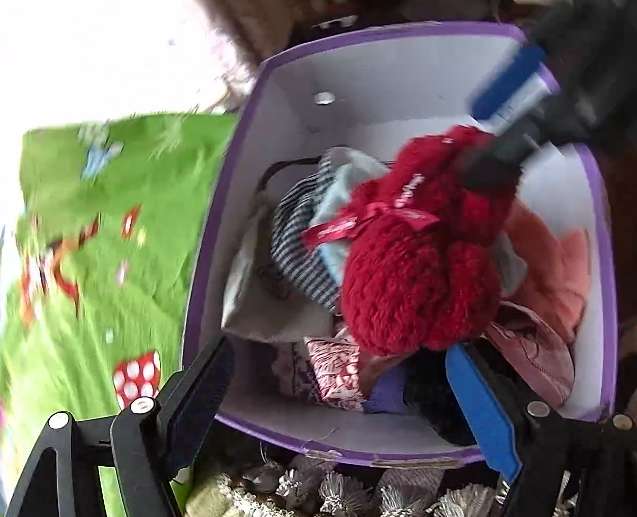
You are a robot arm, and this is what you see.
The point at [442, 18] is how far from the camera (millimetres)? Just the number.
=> 1048
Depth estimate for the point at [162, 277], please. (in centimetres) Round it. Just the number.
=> 23
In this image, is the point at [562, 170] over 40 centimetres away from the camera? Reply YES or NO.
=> NO.
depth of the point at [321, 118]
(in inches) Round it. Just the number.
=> 14
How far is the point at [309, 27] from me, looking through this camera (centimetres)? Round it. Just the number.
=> 140
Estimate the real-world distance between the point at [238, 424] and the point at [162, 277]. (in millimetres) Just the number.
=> 127
